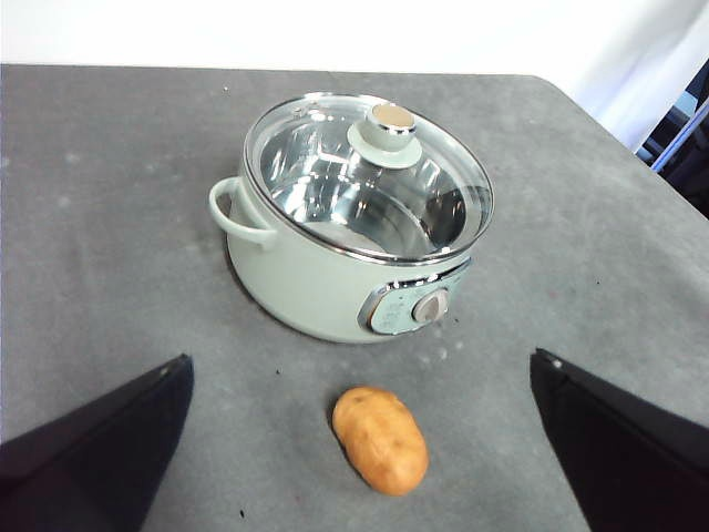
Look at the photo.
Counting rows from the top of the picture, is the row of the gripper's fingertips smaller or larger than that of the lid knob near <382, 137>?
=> Larger.
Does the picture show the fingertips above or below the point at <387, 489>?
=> Above.
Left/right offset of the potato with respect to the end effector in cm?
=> Right: 1.4 cm.
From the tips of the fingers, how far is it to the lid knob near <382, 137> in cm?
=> Around 33.0 cm.
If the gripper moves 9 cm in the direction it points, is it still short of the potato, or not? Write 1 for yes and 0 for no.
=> 1
